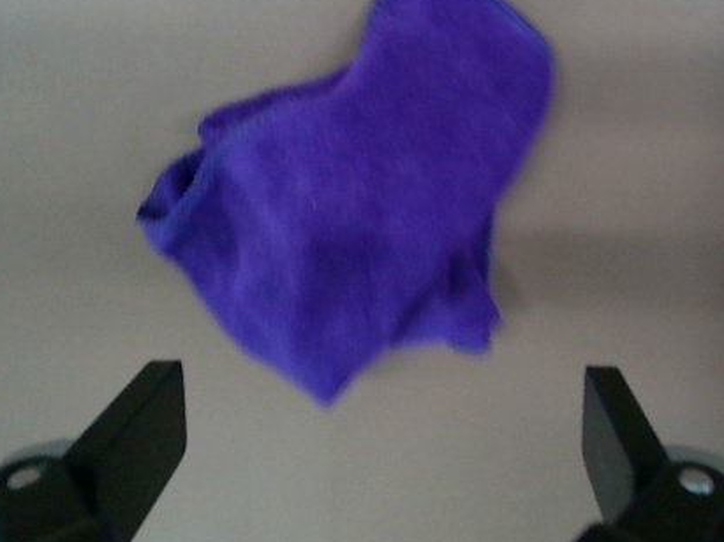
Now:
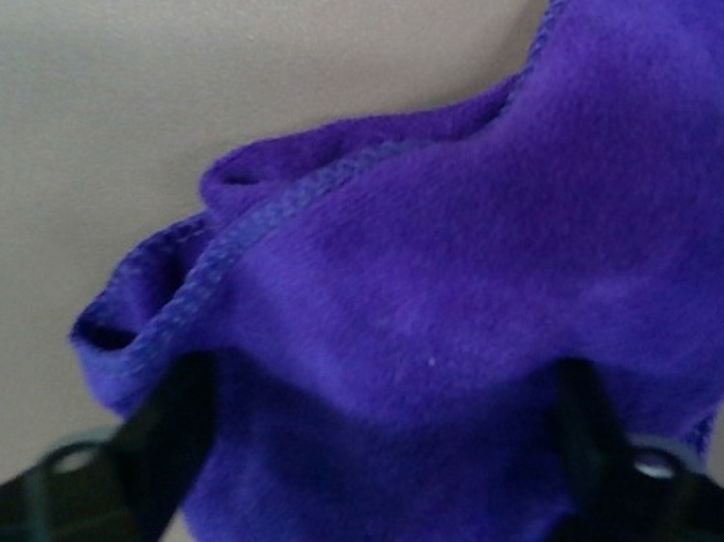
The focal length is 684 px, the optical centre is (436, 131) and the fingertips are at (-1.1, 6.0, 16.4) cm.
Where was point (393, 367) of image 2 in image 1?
[297, 211]
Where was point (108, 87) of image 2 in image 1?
[141, 77]
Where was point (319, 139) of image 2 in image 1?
[254, 100]
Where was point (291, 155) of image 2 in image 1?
[242, 109]
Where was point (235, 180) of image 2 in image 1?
[215, 124]
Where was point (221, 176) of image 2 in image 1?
[208, 123]
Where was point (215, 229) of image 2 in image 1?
[206, 152]
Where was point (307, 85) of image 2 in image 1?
[245, 70]
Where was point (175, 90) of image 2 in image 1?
[177, 77]
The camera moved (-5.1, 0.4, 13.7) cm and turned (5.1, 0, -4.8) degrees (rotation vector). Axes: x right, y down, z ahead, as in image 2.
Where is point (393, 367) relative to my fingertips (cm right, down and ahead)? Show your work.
Match in image 1: (297, 211)
Lens distortion: small
With the camera's turn undone = (297, 211) rotated by (-5.1, 0, 4.8) degrees = (286, 261)
Shift in x = 286 − 393 = -107 px
Pixels from centre = 286 − 436 = -150 px
Depth = (focal length × move right − pixels from centre × move ahead) / shift = (684 × (-5.1) − (-150) × 13.7) / (-107) = (-3488.4 − (-2055)) / (-107) = -1433.4 / (-107) = 13.4 cm
Right of the camera = (x − centre x) × depth / focal length = (393 − 436) × 13.4 / 684 = -0.8 cm
Down from the camera = (y − centre y) × depth / focal length = (367 − 131) × 13.4 / 684 = 4.6 cm
Offset = (right, down, depth) − fingertips = (-0.8, 4.6, 13.4) − (-1.1, 6.0, 16.4) = (0.3, -1.4, -3.0) cm
Between the fingers? maybe
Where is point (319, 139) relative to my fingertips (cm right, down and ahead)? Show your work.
Match in image 1: (254, 100)
Lens distortion: small
With the camera's turn undone = (254, 100) rotated by (-5.1, 0, 4.8) degrees = (255, 146)
Shift in x = 255 − 319 = -64 px
Pixels from centre = 255 − 436 = -181 px
Depth = (focal length × move right − pixels from centre × move ahead) / shift = (684 × (-5.1) − (-181) × 13.7) / (-64) = (-3488.4 − (-2479.7)) / (-64) = -1008.7 / (-64) = 15.8 cm
Right of the camera = (x − centre x) × depth / focal length = (319 − 436) × 15.8 / 684 = -2.7 cm
Down from the camera = (y − centre y) × depth / focal length = (139 − 131) × 15.8 / 684 = 0.2 cm
Offset = (right, down, depth) − fingertips = (-2.7, 0.2, 15.8) − (-1.1, 6.0, 16.4) = (-1.6, -5.8, -0.6) cm
Between the fingers? no
